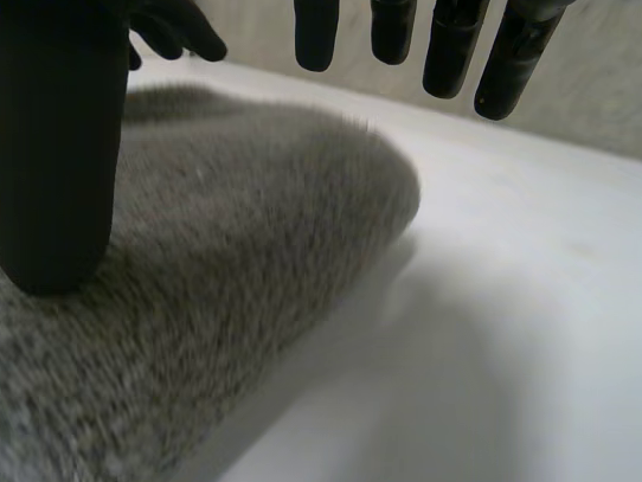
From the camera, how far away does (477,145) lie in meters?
0.547

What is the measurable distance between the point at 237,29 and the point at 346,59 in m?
0.244

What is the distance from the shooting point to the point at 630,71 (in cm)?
52.6

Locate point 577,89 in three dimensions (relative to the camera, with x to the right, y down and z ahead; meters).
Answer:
(0.306, -0.181, 0.560)

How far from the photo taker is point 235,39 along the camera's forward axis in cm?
84.5

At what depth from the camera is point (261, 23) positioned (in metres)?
0.798

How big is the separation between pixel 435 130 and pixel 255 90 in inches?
11.42

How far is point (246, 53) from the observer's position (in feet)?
2.746

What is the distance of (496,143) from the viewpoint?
554 millimetres

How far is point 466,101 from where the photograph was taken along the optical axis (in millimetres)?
640

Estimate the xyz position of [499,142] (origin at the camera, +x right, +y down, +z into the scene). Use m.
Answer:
(0.210, -0.116, 0.555)

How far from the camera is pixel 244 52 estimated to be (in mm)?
840

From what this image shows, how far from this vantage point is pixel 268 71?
81.8cm

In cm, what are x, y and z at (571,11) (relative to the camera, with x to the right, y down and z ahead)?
(29.0, -26.6, 53.8)

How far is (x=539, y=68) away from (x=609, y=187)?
19.5 cm

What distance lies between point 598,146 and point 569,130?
1.49 inches
